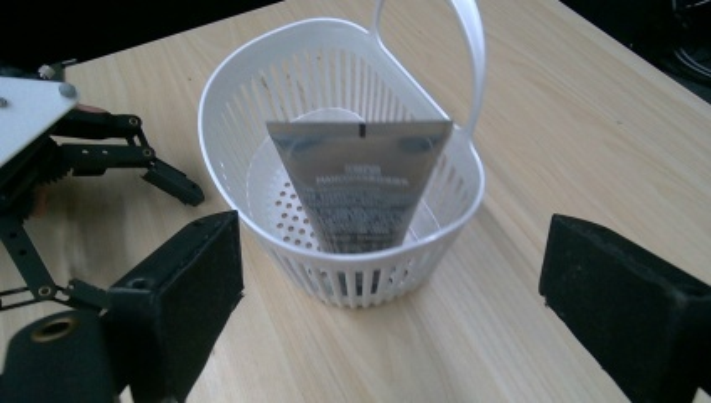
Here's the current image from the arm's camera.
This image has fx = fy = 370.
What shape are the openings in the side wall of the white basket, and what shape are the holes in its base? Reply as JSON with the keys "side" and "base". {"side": "slots", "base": "round"}
What distance is point (213, 113) from the camera at? 7.7in.
The grey foil sachet at (359, 182) or point (77, 306): which one is nearer the camera? The grey foil sachet at (359, 182).
From where this photo was taken, how far away is point (118, 328)? 2.4in.
Looking at this photo, what's the depth of point (223, 383)? 8.4in.
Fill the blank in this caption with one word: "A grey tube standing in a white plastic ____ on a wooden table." basket
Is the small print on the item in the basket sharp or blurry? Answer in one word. Blurry
